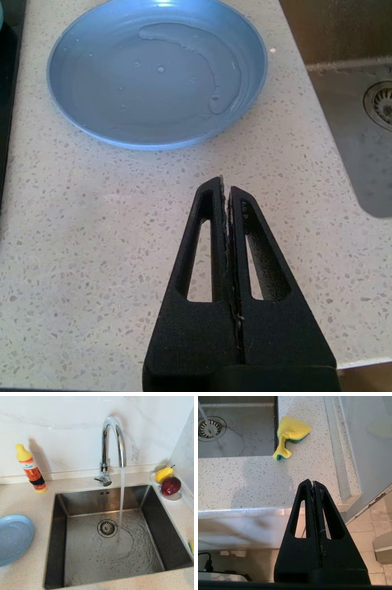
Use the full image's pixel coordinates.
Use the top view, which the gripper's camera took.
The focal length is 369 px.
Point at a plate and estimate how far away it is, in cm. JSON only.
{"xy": [156, 73], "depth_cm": 37.1}
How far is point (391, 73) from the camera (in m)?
0.668
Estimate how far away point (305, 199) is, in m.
0.304
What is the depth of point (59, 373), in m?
0.250
